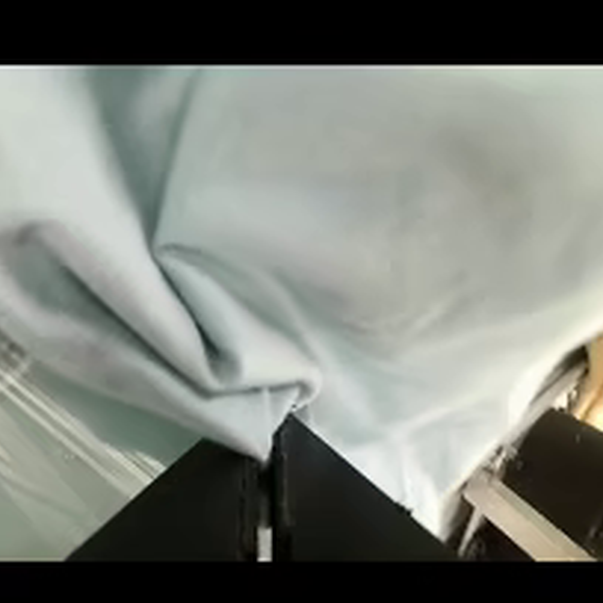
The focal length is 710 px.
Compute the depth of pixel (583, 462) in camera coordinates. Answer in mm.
Pixel (583, 462) sits about 478 millimeters away.
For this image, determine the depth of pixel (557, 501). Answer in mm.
Somewhere near 469 millimeters.
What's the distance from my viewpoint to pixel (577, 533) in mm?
453 millimeters, roughly.
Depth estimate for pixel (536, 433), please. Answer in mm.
It's 504 millimeters away.
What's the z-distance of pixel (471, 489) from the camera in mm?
I'd say 470 millimeters.
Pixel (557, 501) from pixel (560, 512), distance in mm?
Looks like 8 millimeters.
